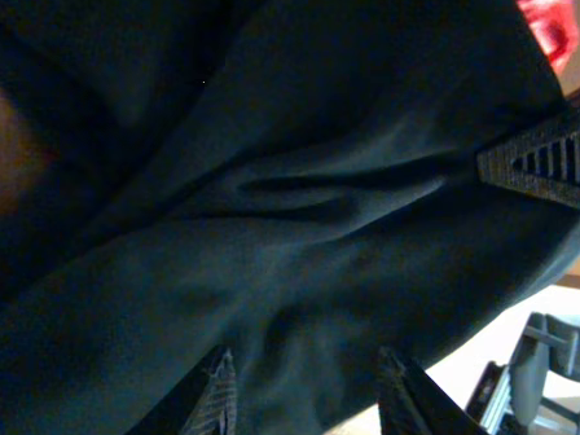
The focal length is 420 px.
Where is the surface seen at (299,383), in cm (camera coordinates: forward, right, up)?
(20.1, 0.5, -8.0)

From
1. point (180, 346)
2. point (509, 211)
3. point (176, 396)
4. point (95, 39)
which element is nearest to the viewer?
point (176, 396)

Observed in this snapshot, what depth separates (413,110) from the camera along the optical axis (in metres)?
0.17

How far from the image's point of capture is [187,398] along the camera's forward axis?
0.227 ft

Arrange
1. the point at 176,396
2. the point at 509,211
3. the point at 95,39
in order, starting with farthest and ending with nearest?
1. the point at 509,211
2. the point at 95,39
3. the point at 176,396

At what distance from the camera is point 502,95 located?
0.17 meters

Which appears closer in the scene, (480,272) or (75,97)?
(75,97)

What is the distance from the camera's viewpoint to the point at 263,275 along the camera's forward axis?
178 millimetres

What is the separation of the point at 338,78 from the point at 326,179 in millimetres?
40

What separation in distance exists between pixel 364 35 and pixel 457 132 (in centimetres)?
5.9

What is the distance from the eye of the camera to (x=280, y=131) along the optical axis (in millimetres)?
161

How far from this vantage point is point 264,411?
0.20 meters

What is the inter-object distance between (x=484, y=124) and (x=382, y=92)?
5.0cm

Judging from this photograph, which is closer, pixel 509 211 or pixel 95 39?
pixel 95 39

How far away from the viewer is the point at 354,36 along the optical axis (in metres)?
0.16

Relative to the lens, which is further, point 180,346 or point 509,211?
point 509,211

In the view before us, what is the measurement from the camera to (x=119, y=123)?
15.1 centimetres

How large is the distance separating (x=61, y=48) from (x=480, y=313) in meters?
0.20

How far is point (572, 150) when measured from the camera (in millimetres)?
160

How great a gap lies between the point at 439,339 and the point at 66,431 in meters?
0.16

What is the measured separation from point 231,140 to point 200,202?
0.082 feet

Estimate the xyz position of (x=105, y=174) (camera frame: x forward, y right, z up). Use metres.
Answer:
(0.154, -0.066, 0.016)

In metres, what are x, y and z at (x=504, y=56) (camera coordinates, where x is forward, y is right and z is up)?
(0.170, 0.089, 0.067)
